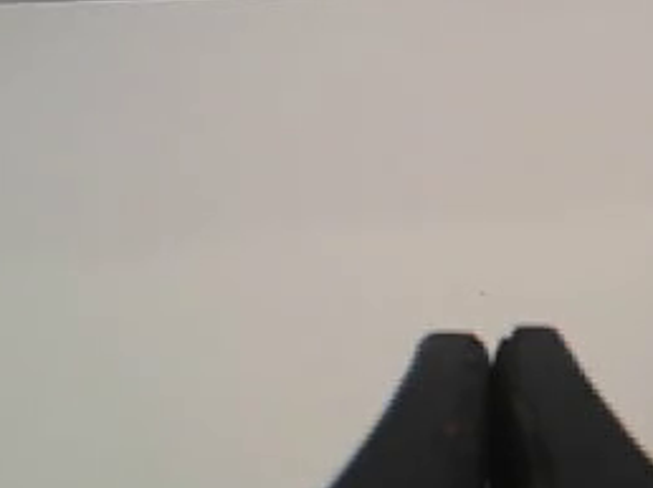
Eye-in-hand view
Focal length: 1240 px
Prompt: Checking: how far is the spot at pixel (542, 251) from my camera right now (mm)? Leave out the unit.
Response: 460

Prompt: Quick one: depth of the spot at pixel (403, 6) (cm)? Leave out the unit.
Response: 65.2

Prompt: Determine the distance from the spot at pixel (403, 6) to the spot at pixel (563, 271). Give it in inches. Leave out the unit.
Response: 9.8

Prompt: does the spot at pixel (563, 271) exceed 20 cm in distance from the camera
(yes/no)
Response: Yes.

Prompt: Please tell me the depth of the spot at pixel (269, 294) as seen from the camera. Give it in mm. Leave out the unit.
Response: 461

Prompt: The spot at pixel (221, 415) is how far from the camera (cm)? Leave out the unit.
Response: 41.2

